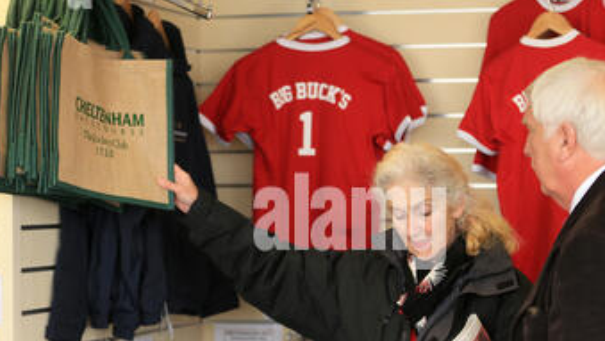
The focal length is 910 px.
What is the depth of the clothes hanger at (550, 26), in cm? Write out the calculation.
Endpoints: (526, 34), (575, 29)
True size ≈ 19.2 cm
Size in pixels = √((575 − 526)² + (34 − 29)²) = 49 px
Distance from the camera = focal length × true size ÷ size in pixels = 910 × 19.2 ÷ 49 = 356.6 cm
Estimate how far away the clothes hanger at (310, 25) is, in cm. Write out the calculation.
Endpoints: (286, 34), (341, 34)
True size ≈ 22.5 cm
Size in pixels = 341 − 286 = 55 px
Distance from the camera = focal length × true size ÷ size in pixels = 910 × 22.5 ÷ 55 = 372.3 cm
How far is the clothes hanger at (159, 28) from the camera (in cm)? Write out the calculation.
Endpoints: (147, 10), (169, 44)
True size ≈ 15.0 cm
Size in pixels = √((169 − 147)² + (44 − 10)²) = 40 px
Distance from the camera = focal length × true size ÷ size in pixels = 910 × 15.0 ÷ 40 = 341.2 cm
